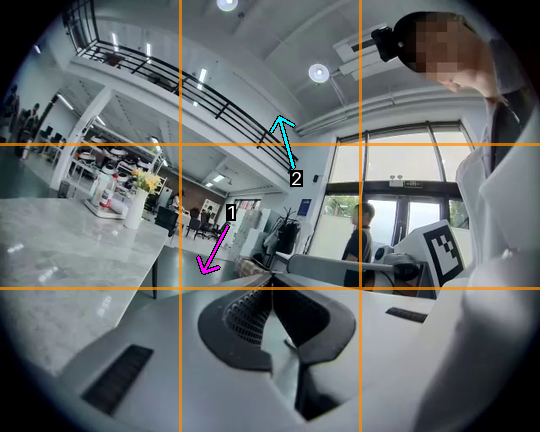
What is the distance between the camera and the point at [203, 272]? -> Roughly 2.13 m from the viewpoint.
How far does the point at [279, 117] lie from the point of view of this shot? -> Roughly 3.85 m.
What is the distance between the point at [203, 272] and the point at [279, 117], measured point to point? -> Roughly 5.05 m.
